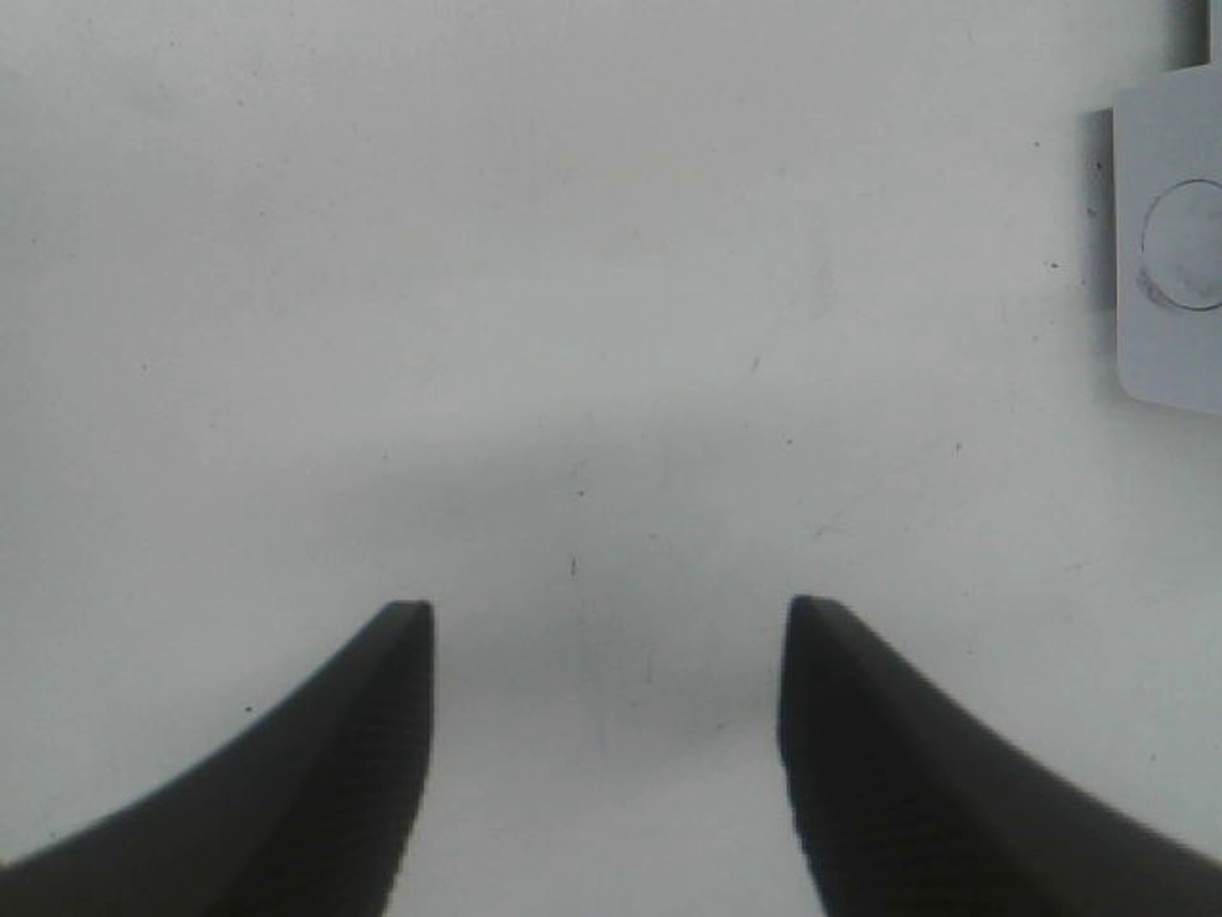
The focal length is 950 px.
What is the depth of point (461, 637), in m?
0.278
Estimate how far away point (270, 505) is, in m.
0.257
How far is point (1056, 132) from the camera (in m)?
0.301
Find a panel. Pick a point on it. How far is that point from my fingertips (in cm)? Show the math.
Where the fingertips would meet: at (612, 669), depth ≈ 12.0 cm
Panel: at (1167, 249), depth ≈ 27.4 cm
Ahead = object depth - fingertip depth = 27.4 - 12.0 = 15.4 cm
Right of the fingertips ≈ 15.8 cm
Down from the fingertips ≈ -8.0 cm
Distance = √(ahead² + right² + down²) = √(15.4² + 15.8² + (-8.0)²) = 23.5 cm
